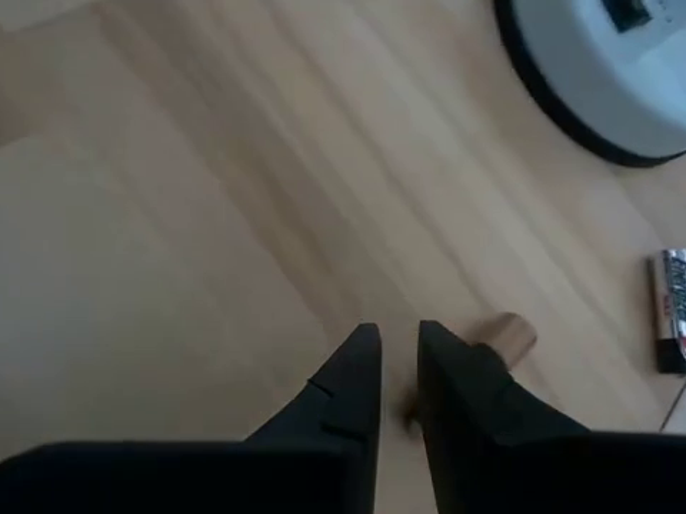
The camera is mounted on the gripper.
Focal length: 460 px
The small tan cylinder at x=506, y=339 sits 15.4cm from the camera.
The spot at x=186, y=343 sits 11.9cm from the camera.
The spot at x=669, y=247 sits 20.1cm from the camera.
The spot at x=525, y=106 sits 18.8cm from the camera.
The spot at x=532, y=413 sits 6.2cm from the camera.
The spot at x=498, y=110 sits 18.1cm from the camera.
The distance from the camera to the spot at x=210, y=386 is 11.9cm.
